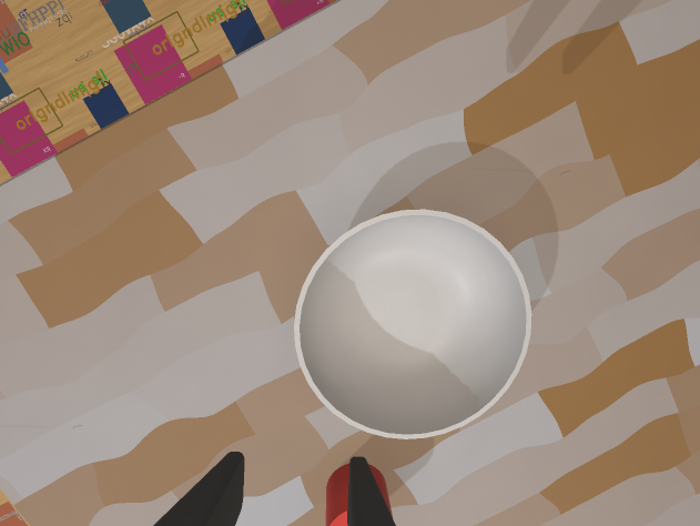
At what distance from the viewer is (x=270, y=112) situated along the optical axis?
0.230 metres

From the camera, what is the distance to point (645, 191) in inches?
9.88

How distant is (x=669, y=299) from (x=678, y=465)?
0.433ft

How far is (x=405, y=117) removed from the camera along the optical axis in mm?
235

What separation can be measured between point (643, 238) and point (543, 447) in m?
0.163

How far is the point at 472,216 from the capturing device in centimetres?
24.8

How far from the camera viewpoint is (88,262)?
0.240 meters

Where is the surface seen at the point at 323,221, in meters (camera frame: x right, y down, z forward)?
(-0.017, -0.026, 0.243)

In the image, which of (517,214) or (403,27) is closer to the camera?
(403,27)

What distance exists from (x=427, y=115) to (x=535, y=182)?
82 millimetres

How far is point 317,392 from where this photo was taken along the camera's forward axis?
216 millimetres

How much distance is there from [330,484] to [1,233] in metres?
0.265

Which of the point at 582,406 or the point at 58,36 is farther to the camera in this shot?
the point at 58,36

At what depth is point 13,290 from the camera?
240 mm

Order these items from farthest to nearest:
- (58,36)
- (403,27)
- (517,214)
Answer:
(58,36) → (517,214) → (403,27)

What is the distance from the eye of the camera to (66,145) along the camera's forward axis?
0.798 metres

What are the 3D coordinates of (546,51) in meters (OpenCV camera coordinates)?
(0.120, -0.129, 0.233)
